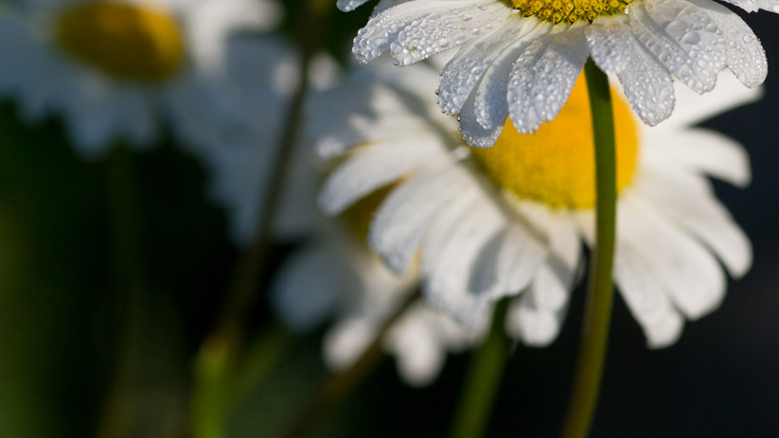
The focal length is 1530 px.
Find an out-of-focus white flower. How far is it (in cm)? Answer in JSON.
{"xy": [536, 202], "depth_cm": 14.8}
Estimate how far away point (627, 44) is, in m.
0.12
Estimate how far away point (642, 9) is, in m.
0.13
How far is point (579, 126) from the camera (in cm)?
14.7
